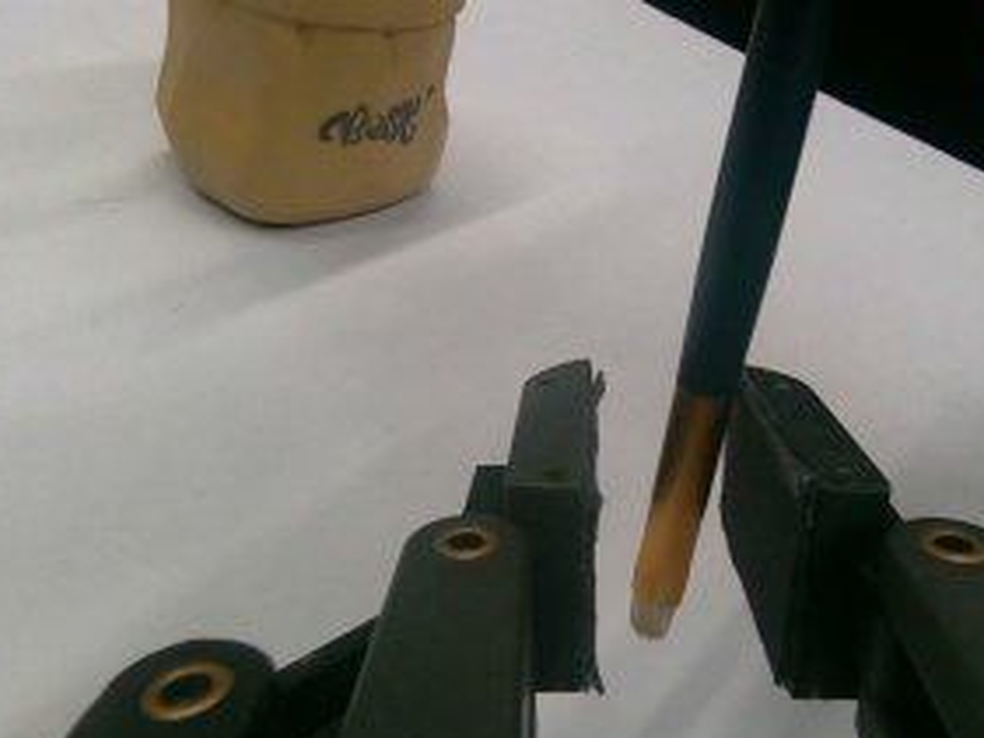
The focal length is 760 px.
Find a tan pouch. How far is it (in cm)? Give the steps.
Pixel: (302, 113)
Edge pixels: (162, 111), (446, 111)
Apparent size = 446 − 162 = 284 px
True size ≈ 7.9 cm
Distance = focal length × true size ÷ apparent size = 760 × 7.9 ÷ 284 = 21.1 cm
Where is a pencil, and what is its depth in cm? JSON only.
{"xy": [779, 78], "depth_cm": 7.4}
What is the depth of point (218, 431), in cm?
16.9
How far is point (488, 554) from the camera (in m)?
0.072
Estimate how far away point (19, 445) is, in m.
0.154
